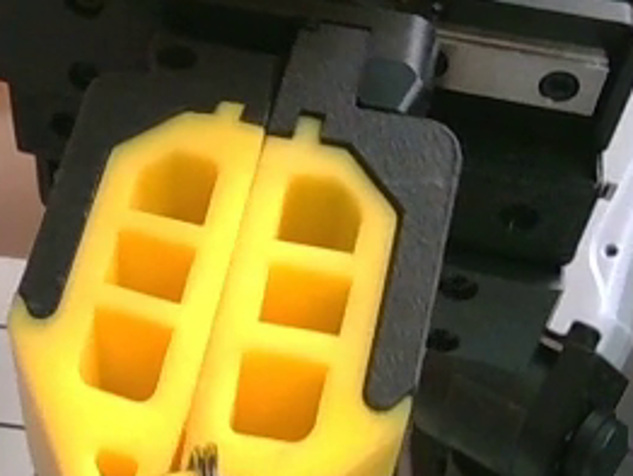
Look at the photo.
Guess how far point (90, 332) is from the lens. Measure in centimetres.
11.7 cm

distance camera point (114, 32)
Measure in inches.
5.8 in

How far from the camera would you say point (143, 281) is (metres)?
0.125 m

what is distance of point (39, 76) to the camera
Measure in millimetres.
156 mm

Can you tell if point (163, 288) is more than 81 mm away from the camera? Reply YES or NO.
YES

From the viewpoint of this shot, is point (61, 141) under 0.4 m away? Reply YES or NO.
YES

